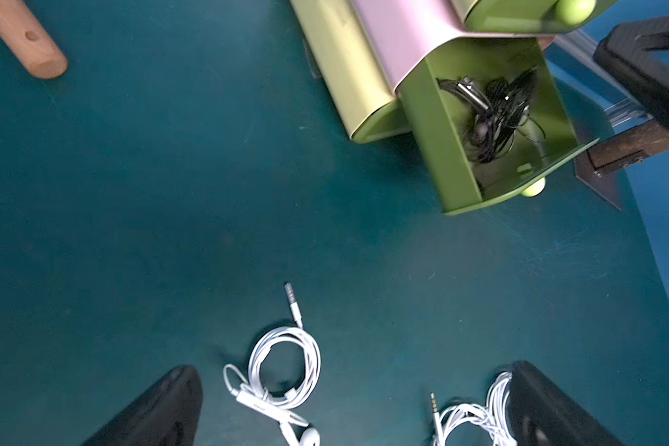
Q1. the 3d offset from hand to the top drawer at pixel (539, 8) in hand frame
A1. Move the gripper 128 millimeters right, 90 millimeters up and 183 millimeters forward.

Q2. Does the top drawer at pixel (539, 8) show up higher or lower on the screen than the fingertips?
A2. The top drawer at pixel (539, 8) is higher in the picture.

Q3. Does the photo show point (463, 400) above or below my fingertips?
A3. Point (463, 400) appears below the fingertips in the photo.

